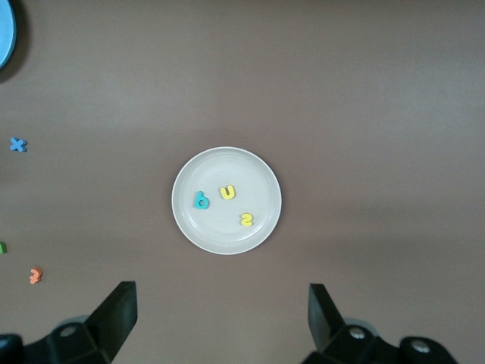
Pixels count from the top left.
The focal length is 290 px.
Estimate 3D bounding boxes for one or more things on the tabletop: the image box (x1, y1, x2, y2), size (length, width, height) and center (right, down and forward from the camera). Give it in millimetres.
- white plate: [172, 147, 281, 255]; [194, 193, 17]; [-30, 36, 545] mm

